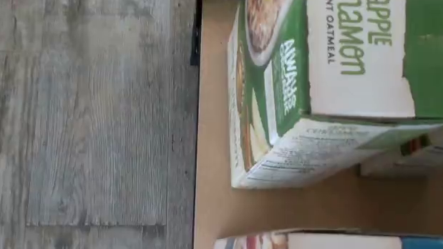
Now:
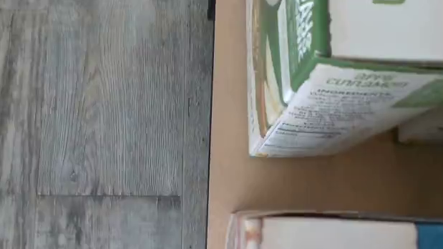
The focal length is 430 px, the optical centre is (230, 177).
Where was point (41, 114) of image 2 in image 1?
[31, 148]
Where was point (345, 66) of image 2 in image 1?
[321, 120]
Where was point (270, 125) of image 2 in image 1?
[255, 162]
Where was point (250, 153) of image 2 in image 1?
[233, 185]
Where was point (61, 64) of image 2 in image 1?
[52, 102]
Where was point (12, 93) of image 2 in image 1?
[4, 128]
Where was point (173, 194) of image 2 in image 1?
[158, 224]
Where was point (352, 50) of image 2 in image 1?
[327, 109]
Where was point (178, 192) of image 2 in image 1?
[162, 222]
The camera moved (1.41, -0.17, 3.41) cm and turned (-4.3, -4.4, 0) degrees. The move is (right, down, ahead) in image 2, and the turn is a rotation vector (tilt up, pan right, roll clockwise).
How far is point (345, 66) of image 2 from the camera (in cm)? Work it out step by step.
In image 1: (321, 120)
Lens distortion: small
Without the rotation = (321, 120) rotated by (4.3, 4.4, 0) degrees = (358, 85)
Shift in y = 85 - 66 = 19 px
Pixels from centre = 85 - 177 = -92 px
Depth = (focal length * move down - pixels from centre * move ahead) / shift = (430 * (-0.17) - (-92) * 3.41) / 19 = (-73.1 - (-313.72)) / 19 = 240.62 / 19 = 12.7 cm
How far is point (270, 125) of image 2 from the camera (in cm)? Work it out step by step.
In image 1: (255, 162)
Lens distortion: small
Without the rotation = (255, 162) rotated by (4.3, 4.4, 0) degrees = (289, 129)
Shift in x = 289 - 270 = 19 px
Pixels from centre = 289 - 230 = 59 px
Depth = (focal length * move right - pixels from centre * move ahead) / shift = (430 * 1.41 - 59 * 3.41) / 19 = (606.3 - 201.19) / 19 = 405.11 / 19 = 21.3 cm
